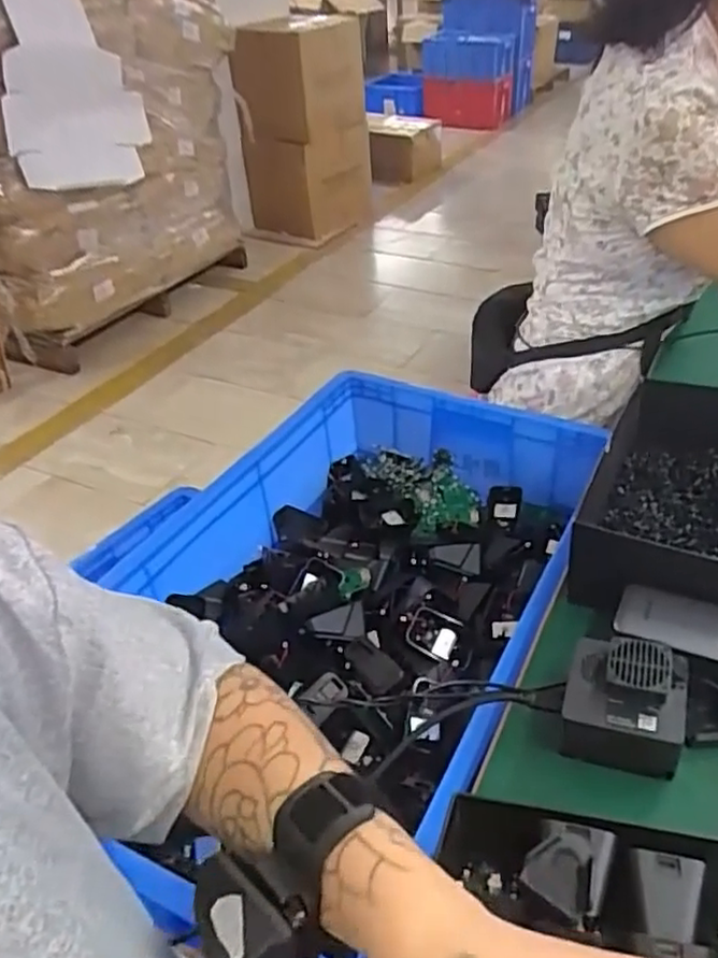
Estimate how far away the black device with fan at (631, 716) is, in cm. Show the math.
Edge pixels: (627, 637), (627, 772)
True span ≈ 9.1 cm
Span in pixels = 772 − 637 = 135 px
Focal length ≈ 720 px
Depth = focal length × true span ÷ span in pixels = 720 × 9.1 ÷ 135 = 48.5 cm
